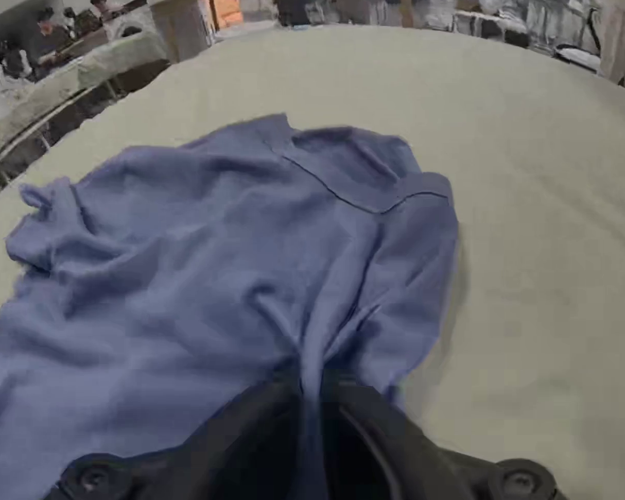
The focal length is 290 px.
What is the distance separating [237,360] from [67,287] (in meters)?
0.121

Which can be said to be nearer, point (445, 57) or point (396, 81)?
point (396, 81)

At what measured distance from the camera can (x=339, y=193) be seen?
0.544 ft

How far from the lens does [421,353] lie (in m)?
0.103

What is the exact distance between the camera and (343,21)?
5.364 feet

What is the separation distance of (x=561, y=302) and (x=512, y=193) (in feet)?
0.292

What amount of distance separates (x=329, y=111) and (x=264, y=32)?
27.44 inches

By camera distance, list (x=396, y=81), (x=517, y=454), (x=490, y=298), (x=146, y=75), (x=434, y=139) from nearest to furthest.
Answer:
(x=517, y=454) < (x=490, y=298) < (x=434, y=139) < (x=396, y=81) < (x=146, y=75)

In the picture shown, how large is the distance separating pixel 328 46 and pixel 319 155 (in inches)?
17.60

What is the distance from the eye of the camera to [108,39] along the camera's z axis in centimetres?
158.1

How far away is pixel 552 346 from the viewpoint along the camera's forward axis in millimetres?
108

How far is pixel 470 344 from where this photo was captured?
0.386 ft

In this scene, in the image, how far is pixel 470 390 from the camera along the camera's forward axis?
105mm

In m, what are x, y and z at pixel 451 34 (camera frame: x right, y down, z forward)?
(0.352, -0.532, 0.546)

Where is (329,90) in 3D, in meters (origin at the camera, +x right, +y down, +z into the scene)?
(0.021, -0.190, 0.316)

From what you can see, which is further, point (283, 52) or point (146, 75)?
point (146, 75)

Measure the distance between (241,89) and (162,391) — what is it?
38.7 cm

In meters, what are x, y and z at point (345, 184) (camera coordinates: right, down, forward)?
(0.020, -0.039, 0.171)

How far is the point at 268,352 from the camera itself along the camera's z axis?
0.113 metres

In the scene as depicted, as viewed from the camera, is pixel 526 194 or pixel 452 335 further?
pixel 526 194

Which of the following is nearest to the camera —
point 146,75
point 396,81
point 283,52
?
point 396,81

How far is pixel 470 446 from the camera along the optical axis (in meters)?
0.090

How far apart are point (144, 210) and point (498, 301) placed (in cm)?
22.0
